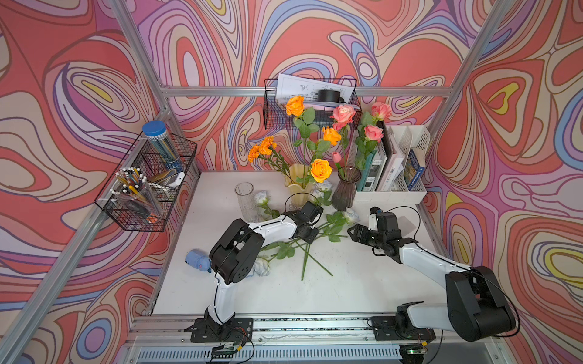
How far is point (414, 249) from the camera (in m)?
0.603
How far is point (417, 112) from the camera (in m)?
1.011
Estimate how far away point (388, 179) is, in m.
1.000
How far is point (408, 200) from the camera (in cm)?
106.3
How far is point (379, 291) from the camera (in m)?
0.839
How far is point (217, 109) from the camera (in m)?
0.991
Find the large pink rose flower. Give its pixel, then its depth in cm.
(343, 115), 75.9 cm
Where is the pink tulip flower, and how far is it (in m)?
(337, 157), 0.852 m
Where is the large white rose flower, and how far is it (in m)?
(334, 221), 1.003 m
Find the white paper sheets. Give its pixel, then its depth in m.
(287, 86), 0.867 m
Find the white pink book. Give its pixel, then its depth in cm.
(395, 158), 88.4 cm
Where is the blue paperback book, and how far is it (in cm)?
(413, 171), 102.6 cm
